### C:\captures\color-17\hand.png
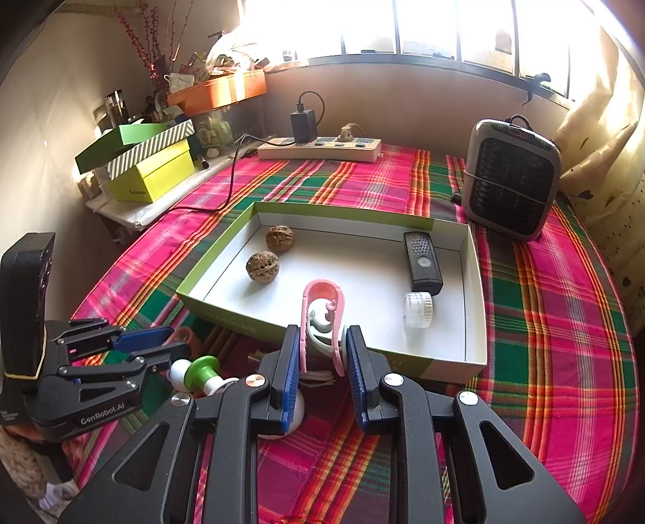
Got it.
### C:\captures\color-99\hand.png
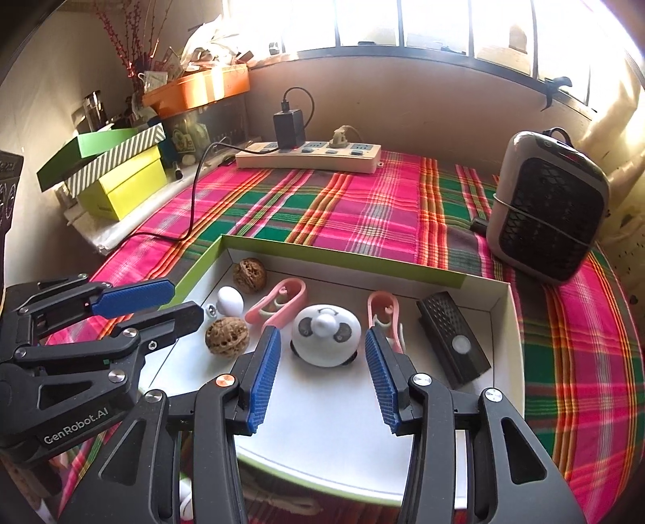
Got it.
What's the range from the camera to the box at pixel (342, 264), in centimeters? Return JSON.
{"answer_cm": 18.3}
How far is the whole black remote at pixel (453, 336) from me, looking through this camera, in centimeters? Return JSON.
{"answer_cm": 13.4}
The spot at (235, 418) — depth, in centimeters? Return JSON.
{"answer_cm": 6.4}
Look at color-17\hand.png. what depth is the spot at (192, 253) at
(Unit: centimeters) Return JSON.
{"answer_cm": 28.3}
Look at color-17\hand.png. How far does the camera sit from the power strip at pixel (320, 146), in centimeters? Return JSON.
{"answer_cm": 43.4}
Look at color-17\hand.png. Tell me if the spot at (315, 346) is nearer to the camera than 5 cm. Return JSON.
{"answer": false}
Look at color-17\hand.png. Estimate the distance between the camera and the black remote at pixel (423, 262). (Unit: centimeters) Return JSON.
{"answer_cm": 19.9}
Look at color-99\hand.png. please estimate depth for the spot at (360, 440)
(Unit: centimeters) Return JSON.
{"answer_cm": 11.7}
